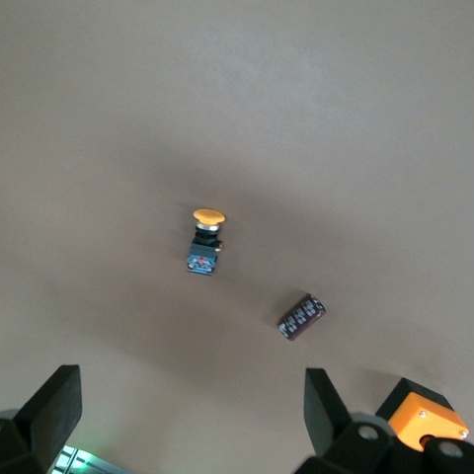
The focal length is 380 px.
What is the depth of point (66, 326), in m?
0.565
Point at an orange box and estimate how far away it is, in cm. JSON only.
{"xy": [422, 420], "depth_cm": 47.7}
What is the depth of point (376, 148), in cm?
45.5
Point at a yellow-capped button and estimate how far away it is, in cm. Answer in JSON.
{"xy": [206, 240], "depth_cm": 48.0}
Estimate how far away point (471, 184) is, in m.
0.456
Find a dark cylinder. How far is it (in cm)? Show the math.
Pixel: (303, 316)
Edge pixels: (282, 334), (318, 301)
Span in pixels = √((318 − 282)² + (334 − 301)²) = 49 px
Actual span ≈ 6.5 cm
Distance from the camera = focal length × actual span / span in pixels = 380 × 6.5 / 49 = 50.4 cm
